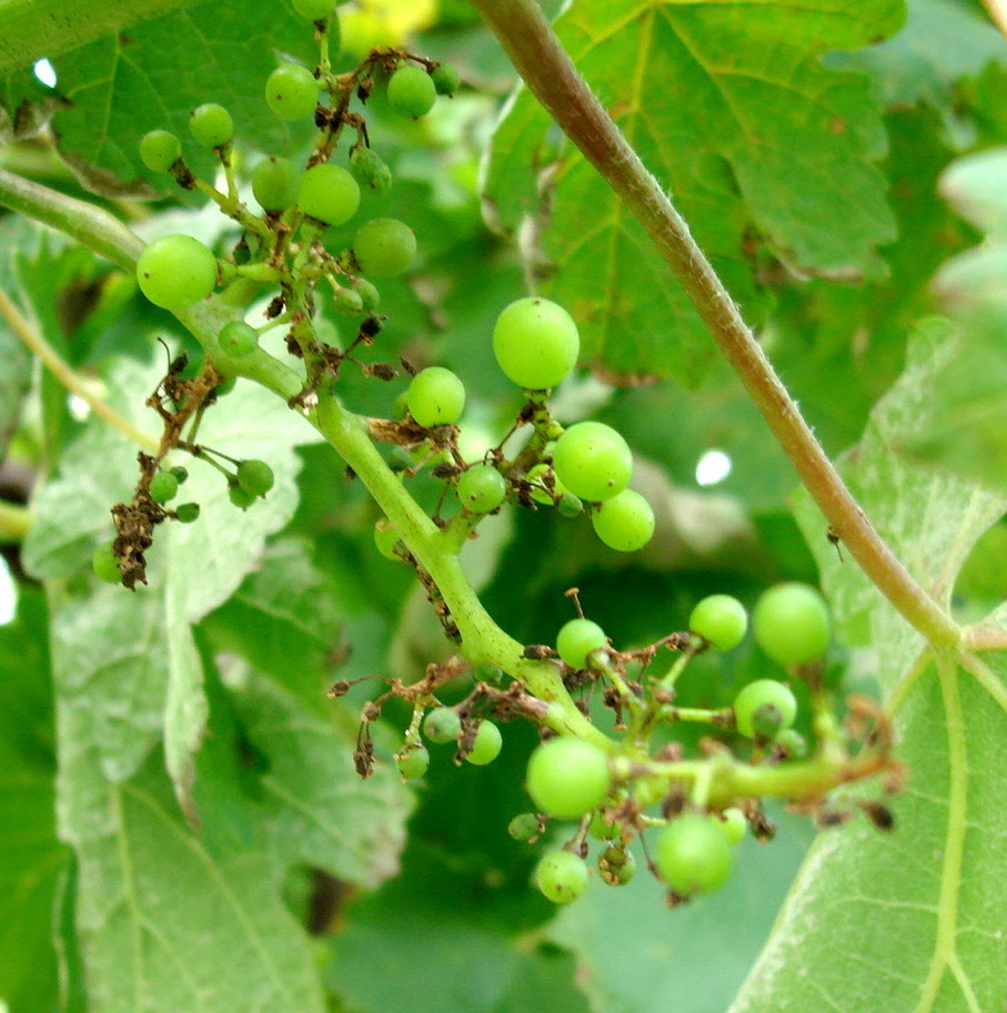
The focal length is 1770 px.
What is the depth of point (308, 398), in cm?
26.7
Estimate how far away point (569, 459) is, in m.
0.260
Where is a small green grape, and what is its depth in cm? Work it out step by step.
Position in the image: (792, 624)
Endpoints: (777, 584), (806, 664)
Apparent span = sqrt((806 - 777)**2 + (664 - 584)**2) = 85 px
Physical span ~ 1.1 cm
Depth = focal length * physical span / apparent span = 1770 * 1.1 / 85 = 22.9 cm
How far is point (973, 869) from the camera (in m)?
0.312
